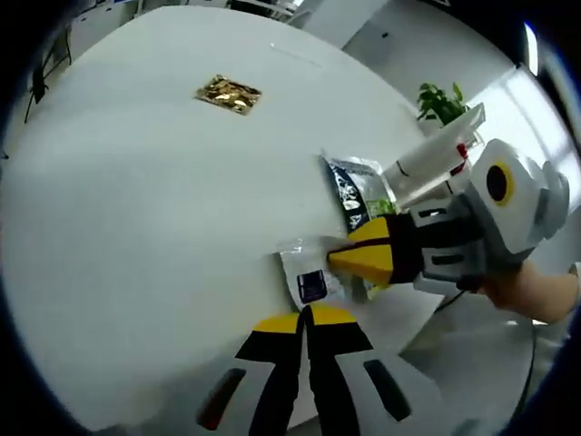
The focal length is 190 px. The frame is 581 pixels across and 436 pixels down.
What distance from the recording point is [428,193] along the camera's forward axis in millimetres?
215

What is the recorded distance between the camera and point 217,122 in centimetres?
15.4

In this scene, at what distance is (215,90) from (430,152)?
27.0 centimetres

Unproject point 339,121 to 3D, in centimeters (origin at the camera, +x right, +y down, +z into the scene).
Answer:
(7.1, -14.9, 26.6)

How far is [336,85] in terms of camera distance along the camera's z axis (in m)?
0.347

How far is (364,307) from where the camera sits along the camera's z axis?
0.152 meters

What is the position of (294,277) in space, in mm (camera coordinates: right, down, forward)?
(0, 42, 130)

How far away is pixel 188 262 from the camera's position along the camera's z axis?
103 mm

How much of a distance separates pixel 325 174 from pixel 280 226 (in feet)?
0.270

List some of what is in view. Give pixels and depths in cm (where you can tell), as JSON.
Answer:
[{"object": "white table", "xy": [136, 208], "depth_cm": 9.6}, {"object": "small clear sachet", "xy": [308, 272]}]

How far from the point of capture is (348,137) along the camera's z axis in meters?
0.255

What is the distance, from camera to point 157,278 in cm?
8.9

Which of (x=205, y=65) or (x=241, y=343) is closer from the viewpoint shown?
(x=241, y=343)

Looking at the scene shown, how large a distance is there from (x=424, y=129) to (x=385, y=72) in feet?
7.576

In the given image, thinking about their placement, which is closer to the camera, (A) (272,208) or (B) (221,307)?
(B) (221,307)

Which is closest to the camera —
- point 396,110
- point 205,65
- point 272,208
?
point 272,208

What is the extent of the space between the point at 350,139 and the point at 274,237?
0.199m

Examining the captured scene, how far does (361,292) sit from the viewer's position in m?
0.157
